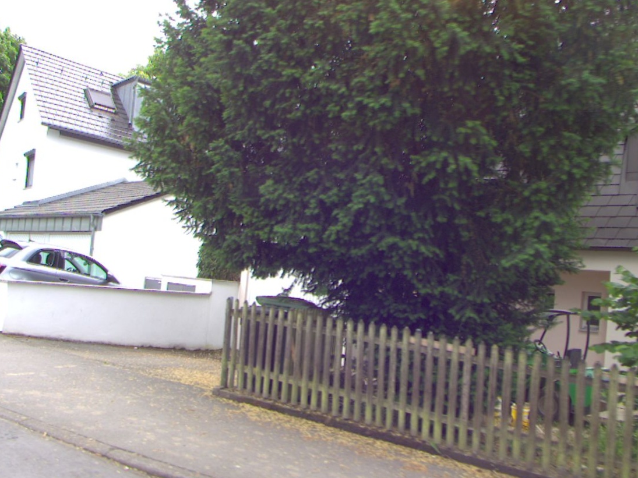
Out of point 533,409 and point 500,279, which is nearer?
point 500,279

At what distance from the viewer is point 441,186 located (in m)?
5.12

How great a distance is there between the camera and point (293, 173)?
588cm

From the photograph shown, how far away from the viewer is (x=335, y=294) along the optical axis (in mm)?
7868

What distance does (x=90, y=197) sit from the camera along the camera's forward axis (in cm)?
1912

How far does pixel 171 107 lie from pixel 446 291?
13.3 feet

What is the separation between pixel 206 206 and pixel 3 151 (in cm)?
2196

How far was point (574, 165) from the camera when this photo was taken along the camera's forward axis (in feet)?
16.5

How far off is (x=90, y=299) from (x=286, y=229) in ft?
18.5

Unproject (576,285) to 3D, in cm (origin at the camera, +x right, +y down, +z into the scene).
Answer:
(598, 105, 1327)

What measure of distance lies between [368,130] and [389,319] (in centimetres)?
311

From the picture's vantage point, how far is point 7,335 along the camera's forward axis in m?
8.53

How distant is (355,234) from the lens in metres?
6.30

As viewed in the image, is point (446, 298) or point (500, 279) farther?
point (446, 298)

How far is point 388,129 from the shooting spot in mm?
4606

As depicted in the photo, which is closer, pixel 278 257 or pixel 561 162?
pixel 561 162

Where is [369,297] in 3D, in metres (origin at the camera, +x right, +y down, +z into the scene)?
(0.65, 0.72, 7.24)

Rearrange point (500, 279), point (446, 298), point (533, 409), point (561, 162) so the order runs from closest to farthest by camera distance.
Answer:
point (561, 162), point (500, 279), point (446, 298), point (533, 409)

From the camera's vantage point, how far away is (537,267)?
5.24 m

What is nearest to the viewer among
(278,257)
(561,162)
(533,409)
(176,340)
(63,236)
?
(561,162)

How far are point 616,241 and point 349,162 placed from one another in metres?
8.45

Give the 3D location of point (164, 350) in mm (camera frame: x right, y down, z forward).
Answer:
(-3067, 2138, 11338)

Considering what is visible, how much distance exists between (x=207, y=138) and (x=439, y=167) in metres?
2.53
